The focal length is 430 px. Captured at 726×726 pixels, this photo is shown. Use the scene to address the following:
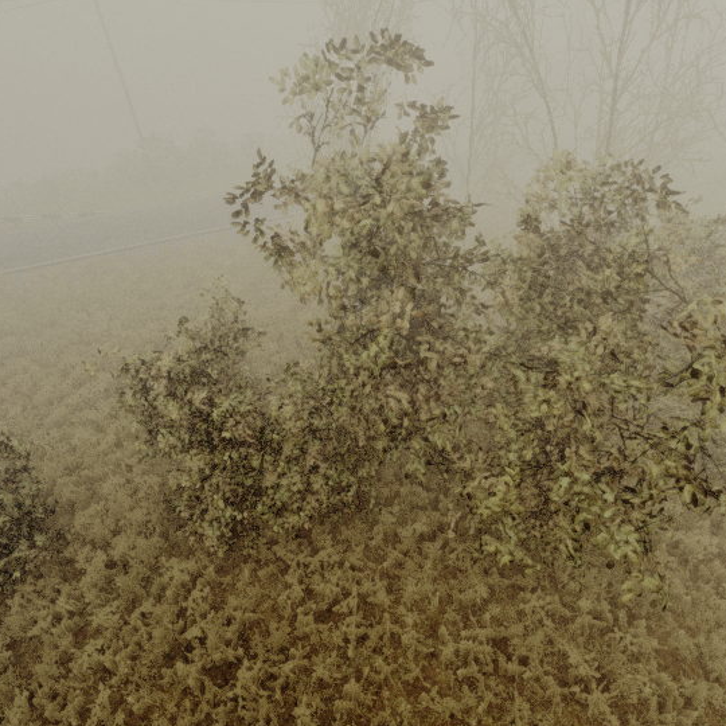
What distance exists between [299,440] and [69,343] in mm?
12542

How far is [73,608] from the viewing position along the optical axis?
7.80m

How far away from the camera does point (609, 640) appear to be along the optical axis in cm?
697

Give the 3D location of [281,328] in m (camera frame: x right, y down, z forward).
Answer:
(-2.85, -1.21, 15.03)

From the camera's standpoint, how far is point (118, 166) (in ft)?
106

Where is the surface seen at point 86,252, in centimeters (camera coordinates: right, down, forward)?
(-1452, -583, 2245)

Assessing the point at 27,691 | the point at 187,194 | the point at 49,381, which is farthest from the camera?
the point at 187,194

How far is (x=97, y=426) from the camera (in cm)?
1204

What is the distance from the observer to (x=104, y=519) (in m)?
9.49

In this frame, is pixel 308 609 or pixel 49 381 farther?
pixel 49 381

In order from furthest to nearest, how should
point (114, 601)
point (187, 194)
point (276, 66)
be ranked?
point (276, 66) → point (187, 194) → point (114, 601)

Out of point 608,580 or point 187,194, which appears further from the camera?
point 187,194

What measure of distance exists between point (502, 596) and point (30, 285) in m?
23.1

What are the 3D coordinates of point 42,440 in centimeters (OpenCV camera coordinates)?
(-858, 206, 1143)

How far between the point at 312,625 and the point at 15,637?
5.24m

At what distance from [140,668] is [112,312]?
13.7m

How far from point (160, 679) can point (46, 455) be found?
7115 mm

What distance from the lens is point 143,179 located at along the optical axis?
3274cm

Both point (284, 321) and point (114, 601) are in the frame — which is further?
point (284, 321)

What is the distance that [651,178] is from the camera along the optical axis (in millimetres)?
6455
